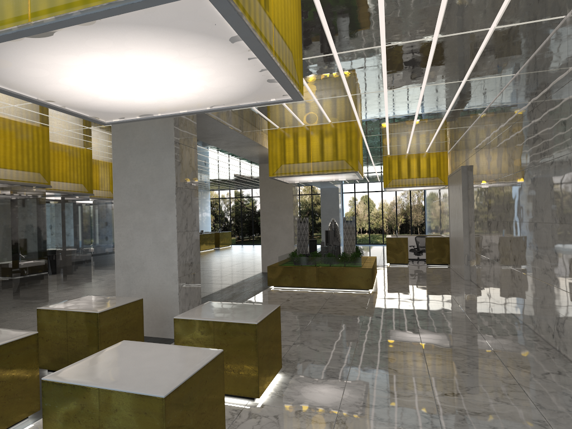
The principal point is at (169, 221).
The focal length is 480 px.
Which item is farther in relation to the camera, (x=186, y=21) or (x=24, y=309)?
(x=24, y=309)

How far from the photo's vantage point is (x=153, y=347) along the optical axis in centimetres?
546

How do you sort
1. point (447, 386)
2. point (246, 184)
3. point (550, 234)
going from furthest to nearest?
1. point (246, 184)
2. point (550, 234)
3. point (447, 386)

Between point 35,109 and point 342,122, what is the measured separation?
33.5 feet

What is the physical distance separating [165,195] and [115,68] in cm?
591

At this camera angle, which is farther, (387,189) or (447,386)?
(387,189)

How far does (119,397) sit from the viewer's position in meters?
4.11

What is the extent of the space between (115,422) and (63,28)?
3.32 meters

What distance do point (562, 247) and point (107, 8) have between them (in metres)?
9.34

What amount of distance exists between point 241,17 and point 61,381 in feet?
11.4

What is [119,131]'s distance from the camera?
1111 cm

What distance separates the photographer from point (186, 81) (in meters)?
5.30

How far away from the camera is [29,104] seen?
13.0 m

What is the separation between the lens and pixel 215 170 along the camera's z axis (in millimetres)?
31258

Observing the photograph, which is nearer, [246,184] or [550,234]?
[550,234]

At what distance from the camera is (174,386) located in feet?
13.7

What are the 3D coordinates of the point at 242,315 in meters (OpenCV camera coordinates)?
(1.08, 1.41, 7.21)

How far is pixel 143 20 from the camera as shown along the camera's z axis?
368cm

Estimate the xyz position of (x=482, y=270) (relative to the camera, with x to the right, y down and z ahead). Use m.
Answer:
(10.67, 1.67, 16.27)

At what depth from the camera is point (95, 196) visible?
79.6ft

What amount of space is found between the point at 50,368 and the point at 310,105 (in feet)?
33.9

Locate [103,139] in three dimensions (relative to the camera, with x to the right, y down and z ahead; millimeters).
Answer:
(-2620, -3232, 18699)

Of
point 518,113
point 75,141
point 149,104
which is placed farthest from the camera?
point 75,141
